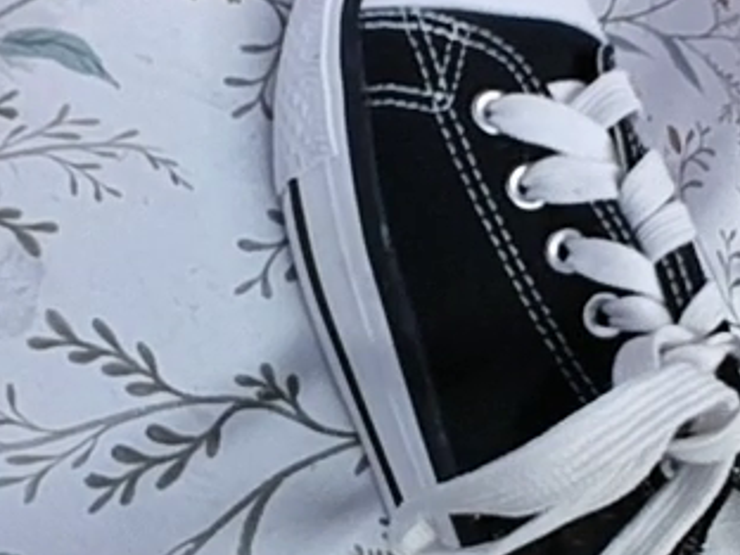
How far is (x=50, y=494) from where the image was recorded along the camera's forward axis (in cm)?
13.0

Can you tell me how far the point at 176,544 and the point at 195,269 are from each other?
0.177 feet

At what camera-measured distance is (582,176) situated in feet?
0.531

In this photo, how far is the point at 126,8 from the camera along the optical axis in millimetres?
170

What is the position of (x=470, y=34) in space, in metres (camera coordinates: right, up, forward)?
(0.021, 0.052, 0.166)

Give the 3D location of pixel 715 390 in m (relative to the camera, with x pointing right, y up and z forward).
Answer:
(0.059, -0.019, 0.128)

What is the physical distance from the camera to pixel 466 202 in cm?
16.1

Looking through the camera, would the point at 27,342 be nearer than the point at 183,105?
Yes

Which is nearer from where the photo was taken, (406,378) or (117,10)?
(406,378)

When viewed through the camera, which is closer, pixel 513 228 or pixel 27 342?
pixel 27 342

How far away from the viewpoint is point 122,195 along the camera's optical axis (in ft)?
0.512

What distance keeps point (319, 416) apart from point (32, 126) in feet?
0.271

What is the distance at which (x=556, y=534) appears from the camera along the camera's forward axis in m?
0.145

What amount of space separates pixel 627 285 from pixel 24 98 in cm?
12.7

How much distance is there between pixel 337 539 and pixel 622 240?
84 millimetres

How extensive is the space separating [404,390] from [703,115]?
201 mm

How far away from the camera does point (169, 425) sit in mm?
146

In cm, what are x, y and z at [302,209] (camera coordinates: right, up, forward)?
(-1.4, 1.4, 16.3)

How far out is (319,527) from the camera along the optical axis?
6.11 inches

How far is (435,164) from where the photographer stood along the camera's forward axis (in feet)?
0.524

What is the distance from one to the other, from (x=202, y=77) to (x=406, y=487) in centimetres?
9.9
